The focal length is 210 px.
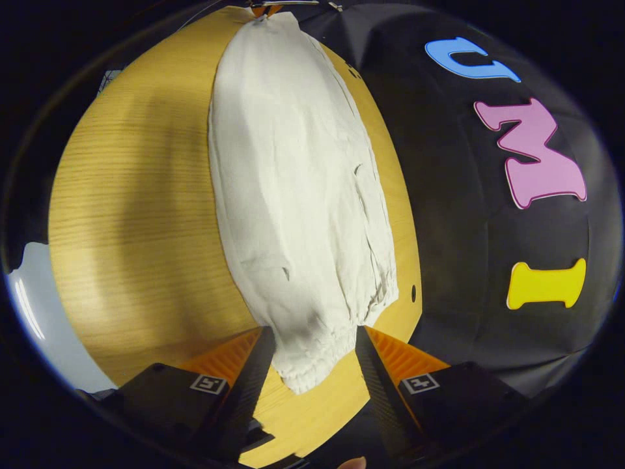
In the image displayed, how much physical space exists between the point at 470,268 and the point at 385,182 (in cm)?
39.7

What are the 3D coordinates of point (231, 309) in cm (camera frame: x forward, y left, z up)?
(12.8, 5.6, -5.8)

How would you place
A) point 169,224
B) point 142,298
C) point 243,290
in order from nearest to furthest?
point 142,298, point 169,224, point 243,290

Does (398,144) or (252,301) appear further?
(398,144)

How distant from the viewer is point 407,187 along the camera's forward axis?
0.630 m

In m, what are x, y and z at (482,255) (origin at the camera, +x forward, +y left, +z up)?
(0.455, -0.492, -0.065)

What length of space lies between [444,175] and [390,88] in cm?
44.7

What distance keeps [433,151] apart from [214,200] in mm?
654

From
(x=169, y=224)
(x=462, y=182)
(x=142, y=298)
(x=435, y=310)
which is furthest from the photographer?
(x=435, y=310)

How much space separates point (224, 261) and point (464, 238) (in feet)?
2.052

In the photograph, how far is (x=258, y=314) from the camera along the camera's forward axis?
141mm

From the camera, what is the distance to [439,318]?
0.572 m

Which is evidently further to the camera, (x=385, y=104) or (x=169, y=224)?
(x=385, y=104)

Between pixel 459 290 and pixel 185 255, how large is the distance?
704 millimetres

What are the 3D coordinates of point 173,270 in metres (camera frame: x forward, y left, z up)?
(0.104, 0.084, -0.024)

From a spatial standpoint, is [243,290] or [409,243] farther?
[409,243]

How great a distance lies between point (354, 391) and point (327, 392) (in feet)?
0.253

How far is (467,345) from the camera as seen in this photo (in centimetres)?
46.2

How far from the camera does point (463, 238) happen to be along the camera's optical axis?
0.500 m

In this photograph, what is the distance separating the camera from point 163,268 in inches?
3.89

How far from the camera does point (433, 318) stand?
0.584m

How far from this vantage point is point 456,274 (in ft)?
1.729

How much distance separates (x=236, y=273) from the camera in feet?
0.444
